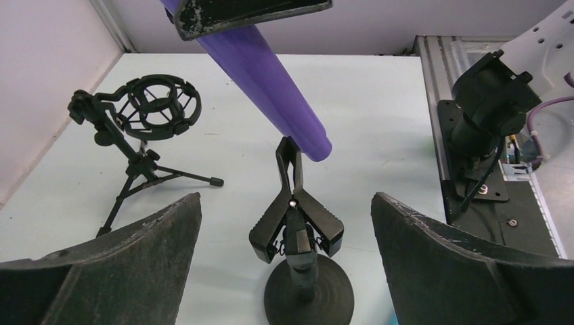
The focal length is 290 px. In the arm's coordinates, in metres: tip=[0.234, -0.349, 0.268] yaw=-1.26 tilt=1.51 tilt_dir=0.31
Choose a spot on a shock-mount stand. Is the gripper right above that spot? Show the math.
Shock-mount stand: at (307, 297)
Spot straight below the gripper: (290, 216)
Offset right in the picture ≈ -0.004 m
Offset up in the picture ≈ 0.003 m
Picture right, in the arm's axes = (cos(yaw), sin(yaw)) = (cos(-1.26), sin(-1.26)) = (0.306, -0.952)
Picture up, in the arm's axes = (-sin(yaw), cos(yaw)) = (0.952, 0.306)
Move = offset right · picture right + offset up · picture up = -0.004 · (0.306, -0.952) + 0.003 · (0.952, 0.306) = (0.002, 0.005) m
Goal = tip + move = (0.234, -0.349) + (0.002, 0.005) = (0.236, -0.344) m
Distance to move = √(0.002² + 0.005²) = 0.005 m
Lined up (within 0.02 m)? 0.005 < 0.02, so yes
